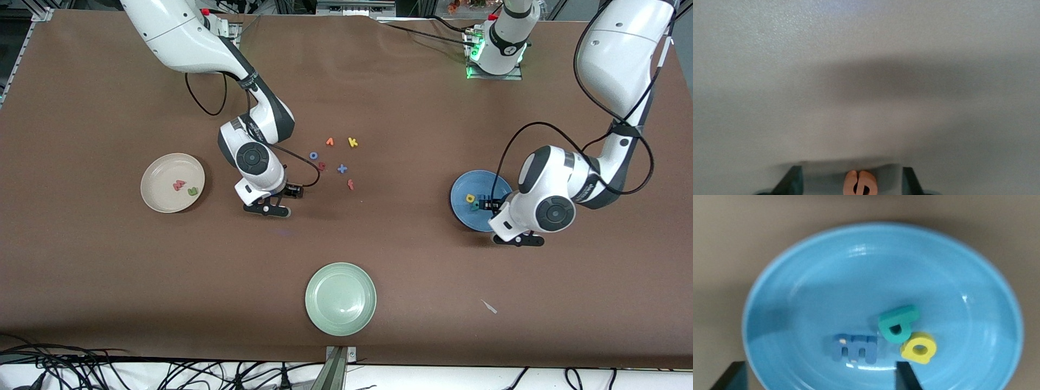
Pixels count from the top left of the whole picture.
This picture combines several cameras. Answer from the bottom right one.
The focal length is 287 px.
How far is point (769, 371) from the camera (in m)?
0.232
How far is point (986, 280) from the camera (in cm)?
18.4
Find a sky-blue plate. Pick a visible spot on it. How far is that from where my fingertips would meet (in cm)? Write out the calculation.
Where the fingertips would meet: pixel (821, 370), depth: about 16.4 cm
Sky-blue plate: pixel (823, 274), depth: about 20.6 cm
Forward = object depth - fingertip depth = 20.6 - 16.4 = 4.2 cm
Right of the fingertips: about -0.2 cm
Down from the fingertips: about -5.4 cm
Distance = sqrt(forward^2 + right^2 + down^2) = sqrt(4.2^2 + (-0.2)^2 + (-5.4)^2) = 6.8 cm
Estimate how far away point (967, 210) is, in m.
0.185
